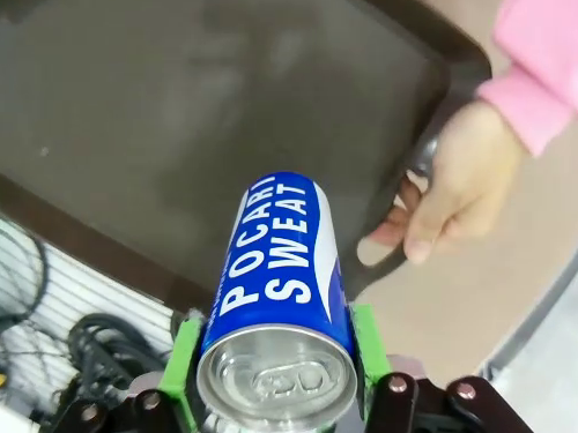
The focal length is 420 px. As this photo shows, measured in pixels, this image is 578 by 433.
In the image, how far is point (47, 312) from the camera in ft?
2.39

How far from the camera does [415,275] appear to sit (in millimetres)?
574

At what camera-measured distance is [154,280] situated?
12.20 inches

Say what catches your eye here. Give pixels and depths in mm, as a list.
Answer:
- tray (175, 86): 287 mm
- can (279, 304): 119 mm

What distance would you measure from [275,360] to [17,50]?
0.30m

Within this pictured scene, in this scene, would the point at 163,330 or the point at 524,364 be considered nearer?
the point at 163,330

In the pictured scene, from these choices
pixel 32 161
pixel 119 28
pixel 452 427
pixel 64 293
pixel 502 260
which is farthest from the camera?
pixel 64 293

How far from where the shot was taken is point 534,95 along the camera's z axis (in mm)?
216

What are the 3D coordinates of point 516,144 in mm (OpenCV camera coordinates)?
(141, -45, 233)

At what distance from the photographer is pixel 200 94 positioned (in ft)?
0.95

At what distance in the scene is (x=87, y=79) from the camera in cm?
27.6

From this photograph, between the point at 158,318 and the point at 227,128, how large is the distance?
0.55 m

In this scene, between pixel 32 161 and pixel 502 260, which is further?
pixel 502 260

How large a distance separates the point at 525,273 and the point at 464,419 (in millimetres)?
603

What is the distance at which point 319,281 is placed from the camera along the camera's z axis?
136mm

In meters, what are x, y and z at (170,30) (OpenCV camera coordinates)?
(-0.086, -0.133, 0.273)

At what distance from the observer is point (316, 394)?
117mm

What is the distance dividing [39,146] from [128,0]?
13.0cm
